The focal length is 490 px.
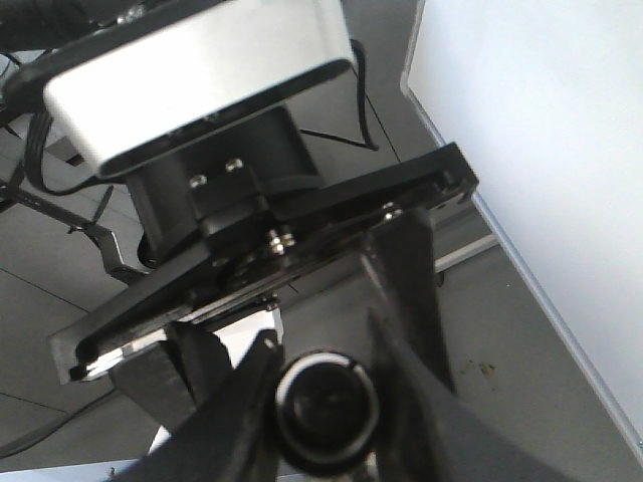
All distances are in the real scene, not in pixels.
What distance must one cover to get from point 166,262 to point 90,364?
0.047 metres

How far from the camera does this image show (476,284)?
1.259 m

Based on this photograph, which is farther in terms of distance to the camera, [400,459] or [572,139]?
[572,139]

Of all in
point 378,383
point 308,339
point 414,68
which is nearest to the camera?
point 378,383

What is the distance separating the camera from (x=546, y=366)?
1.101 metres

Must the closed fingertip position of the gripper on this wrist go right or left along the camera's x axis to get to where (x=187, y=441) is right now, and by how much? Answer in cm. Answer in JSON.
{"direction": "left", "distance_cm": 2.1}

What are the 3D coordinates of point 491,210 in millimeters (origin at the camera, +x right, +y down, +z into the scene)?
(202, -22, 579)

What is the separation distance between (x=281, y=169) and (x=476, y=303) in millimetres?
1163

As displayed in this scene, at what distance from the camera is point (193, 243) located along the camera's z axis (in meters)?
0.163

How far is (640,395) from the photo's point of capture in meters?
0.410

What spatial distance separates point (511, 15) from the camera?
483 millimetres

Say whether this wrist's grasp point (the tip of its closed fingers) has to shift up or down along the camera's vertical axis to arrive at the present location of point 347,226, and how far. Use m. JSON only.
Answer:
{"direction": "up", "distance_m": 0.033}

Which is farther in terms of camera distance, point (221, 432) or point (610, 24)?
point (610, 24)

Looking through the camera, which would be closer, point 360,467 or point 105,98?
point 360,467

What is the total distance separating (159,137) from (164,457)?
0.245ft

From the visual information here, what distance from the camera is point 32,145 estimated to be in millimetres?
225

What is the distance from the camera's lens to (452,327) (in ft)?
4.033

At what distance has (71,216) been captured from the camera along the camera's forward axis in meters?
0.437

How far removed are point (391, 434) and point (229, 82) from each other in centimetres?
8.4

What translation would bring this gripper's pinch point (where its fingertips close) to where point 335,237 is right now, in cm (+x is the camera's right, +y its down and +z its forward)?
(0.3, -2.9, 5.9)

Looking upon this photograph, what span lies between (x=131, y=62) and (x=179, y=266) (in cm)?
7.2

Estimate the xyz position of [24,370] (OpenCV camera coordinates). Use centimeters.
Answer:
(-76.2, 36.5, 129.5)

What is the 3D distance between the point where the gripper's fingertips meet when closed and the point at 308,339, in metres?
1.290

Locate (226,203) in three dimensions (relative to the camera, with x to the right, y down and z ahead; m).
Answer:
(-0.028, -0.008, 0.152)

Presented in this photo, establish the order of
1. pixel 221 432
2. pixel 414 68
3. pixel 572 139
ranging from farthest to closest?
pixel 414 68 → pixel 572 139 → pixel 221 432

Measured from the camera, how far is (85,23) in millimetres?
205

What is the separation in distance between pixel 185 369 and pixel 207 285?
33 millimetres
